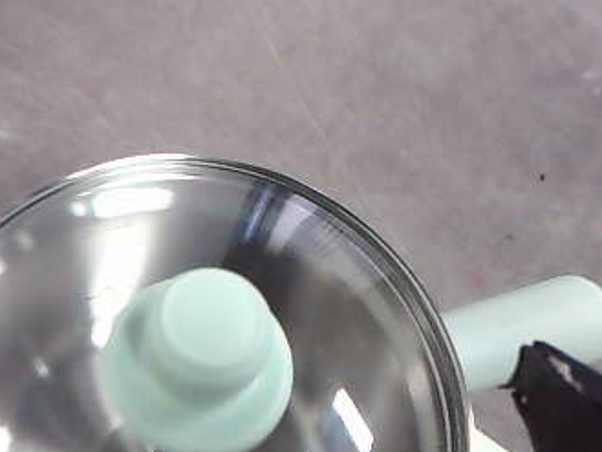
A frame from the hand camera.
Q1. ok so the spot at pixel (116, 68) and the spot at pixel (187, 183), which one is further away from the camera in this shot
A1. The spot at pixel (116, 68).

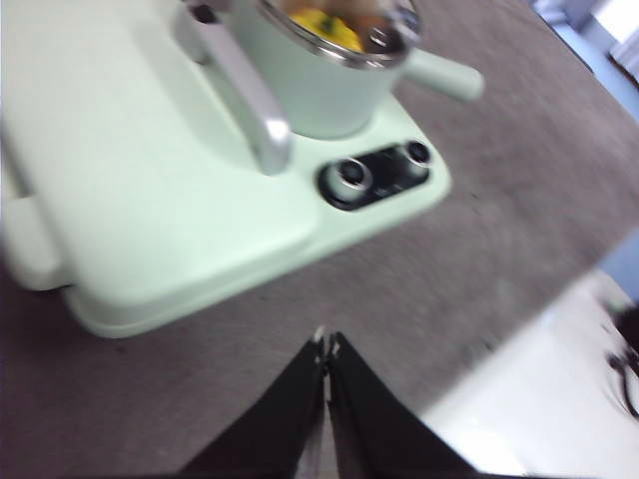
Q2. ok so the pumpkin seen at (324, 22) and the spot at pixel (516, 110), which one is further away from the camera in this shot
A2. The spot at pixel (516, 110).

